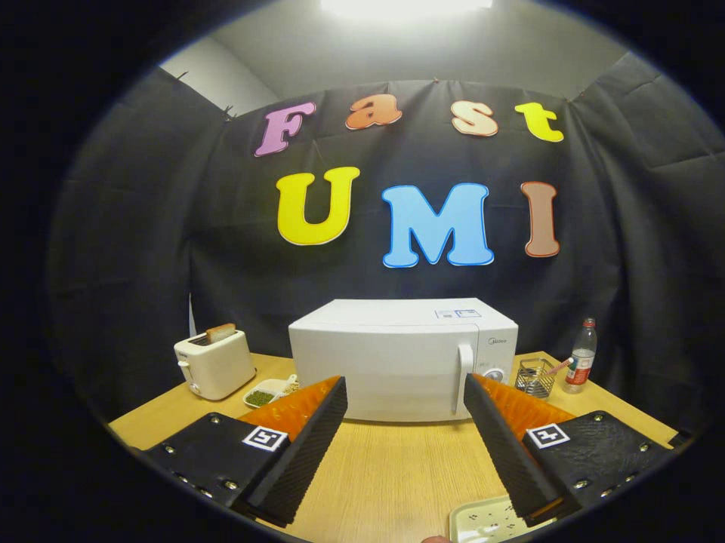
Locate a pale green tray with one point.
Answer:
[480, 520]

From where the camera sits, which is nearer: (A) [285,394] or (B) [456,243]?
(A) [285,394]

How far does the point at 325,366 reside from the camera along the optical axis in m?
0.41

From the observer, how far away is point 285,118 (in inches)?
35.41

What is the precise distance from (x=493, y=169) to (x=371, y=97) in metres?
0.65

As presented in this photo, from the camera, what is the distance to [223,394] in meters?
0.49

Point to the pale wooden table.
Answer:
(393,467)

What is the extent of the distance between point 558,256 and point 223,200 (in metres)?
1.33

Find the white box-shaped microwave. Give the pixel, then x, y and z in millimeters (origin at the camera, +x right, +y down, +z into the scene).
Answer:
(401, 358), at (60, 166, 383)

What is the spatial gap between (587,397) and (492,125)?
107.7 centimetres

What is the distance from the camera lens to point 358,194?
31.92 inches

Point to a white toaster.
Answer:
[214, 363]

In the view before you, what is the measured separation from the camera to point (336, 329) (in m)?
0.41

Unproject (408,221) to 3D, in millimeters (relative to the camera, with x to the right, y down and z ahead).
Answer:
(141, -185, 764)

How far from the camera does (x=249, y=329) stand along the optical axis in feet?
2.90

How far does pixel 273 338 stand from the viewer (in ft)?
2.85

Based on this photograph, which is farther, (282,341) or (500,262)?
(282,341)

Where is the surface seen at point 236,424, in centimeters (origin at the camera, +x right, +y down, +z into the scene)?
(-5.7, 7.0, 7.2)

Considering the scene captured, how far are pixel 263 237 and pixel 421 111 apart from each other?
2.700ft

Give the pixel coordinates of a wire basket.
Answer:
(535, 377)

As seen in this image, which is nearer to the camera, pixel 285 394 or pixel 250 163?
pixel 285 394

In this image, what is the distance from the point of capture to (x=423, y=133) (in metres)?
0.76
